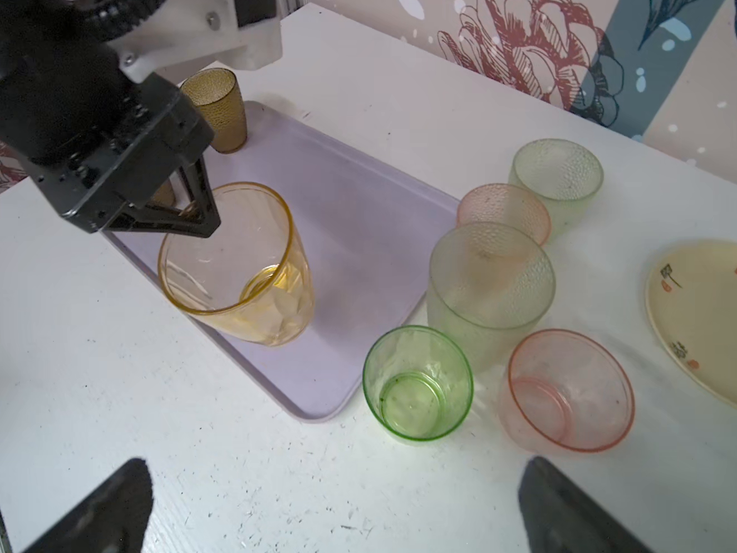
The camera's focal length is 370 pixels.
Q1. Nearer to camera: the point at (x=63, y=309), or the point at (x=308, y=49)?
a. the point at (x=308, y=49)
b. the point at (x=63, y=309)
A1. b.

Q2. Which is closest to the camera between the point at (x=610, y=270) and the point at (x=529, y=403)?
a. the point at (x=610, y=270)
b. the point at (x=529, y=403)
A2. b.

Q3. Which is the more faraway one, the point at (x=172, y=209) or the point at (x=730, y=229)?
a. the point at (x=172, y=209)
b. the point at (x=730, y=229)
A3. b.

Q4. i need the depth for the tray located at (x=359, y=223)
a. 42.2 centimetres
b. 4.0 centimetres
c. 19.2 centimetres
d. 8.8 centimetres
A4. a.

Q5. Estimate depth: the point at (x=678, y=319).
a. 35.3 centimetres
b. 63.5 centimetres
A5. a.

